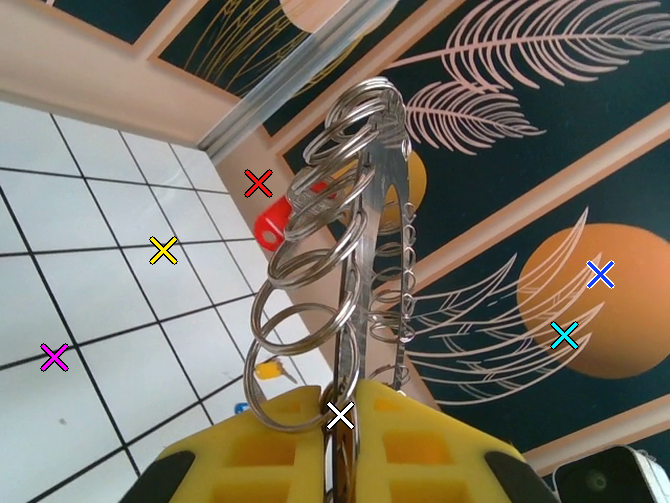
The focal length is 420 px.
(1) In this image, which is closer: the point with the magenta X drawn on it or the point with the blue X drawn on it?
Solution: point with the magenta X drawn on it
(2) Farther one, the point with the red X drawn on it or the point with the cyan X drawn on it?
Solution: point with the red X drawn on it
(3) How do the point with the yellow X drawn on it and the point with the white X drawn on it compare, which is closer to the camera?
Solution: point with the white X drawn on it
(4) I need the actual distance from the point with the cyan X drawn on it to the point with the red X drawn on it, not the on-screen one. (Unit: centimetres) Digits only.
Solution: 59.6
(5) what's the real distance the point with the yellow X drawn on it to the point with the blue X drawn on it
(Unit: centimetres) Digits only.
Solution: 62.2
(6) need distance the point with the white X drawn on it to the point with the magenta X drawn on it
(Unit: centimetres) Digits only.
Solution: 37.0
